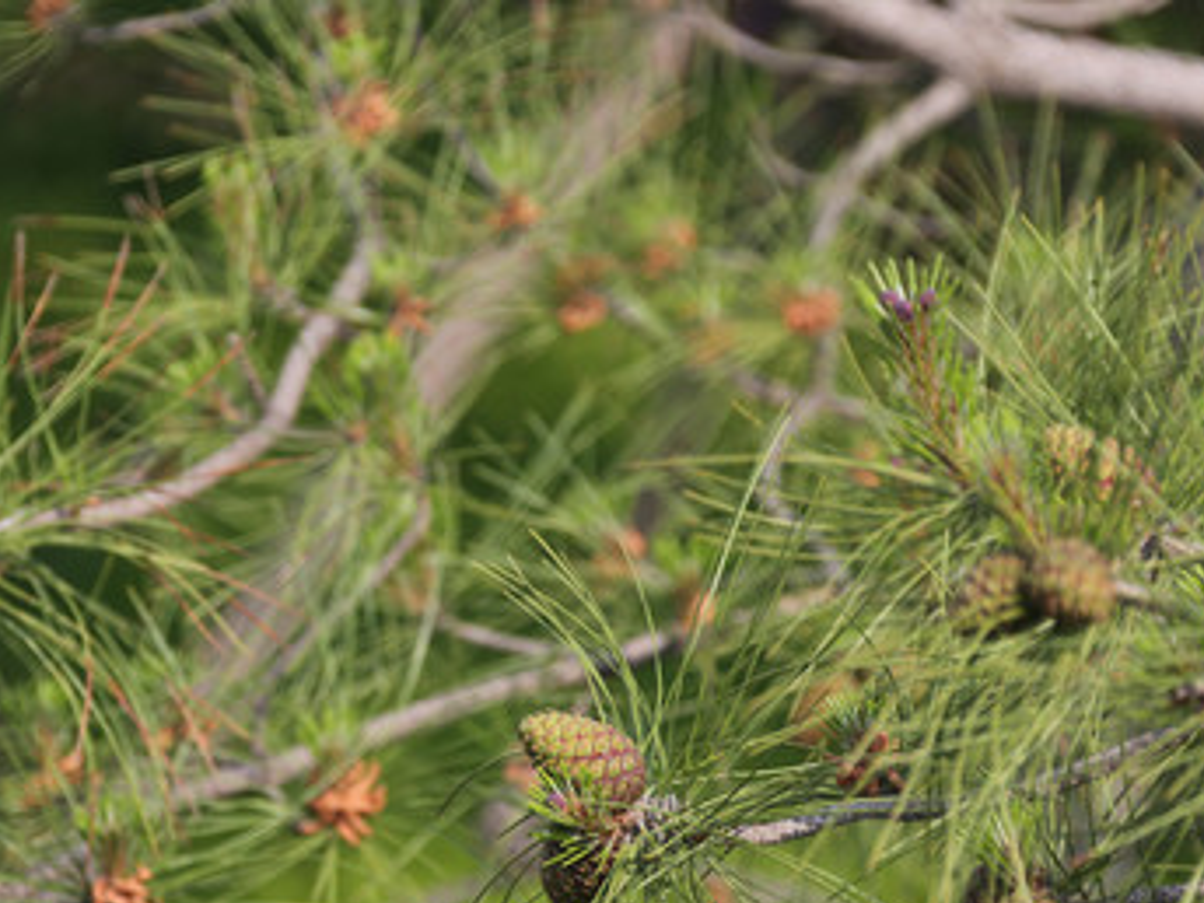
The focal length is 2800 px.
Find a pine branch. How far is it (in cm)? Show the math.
Pixel: (425, 715)
Endpoints: (176, 799), (680, 635)
Apparent span = √((680 - 176)² + (799 - 635)²) = 530 px
Actual span ≈ 25.6 cm
Depth = focal length · actual span / apparent span = 2800 · 25.6 / 530 = 135.2 cm
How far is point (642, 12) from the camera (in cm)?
170.5
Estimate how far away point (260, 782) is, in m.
1.310
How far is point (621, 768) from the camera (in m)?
1.016
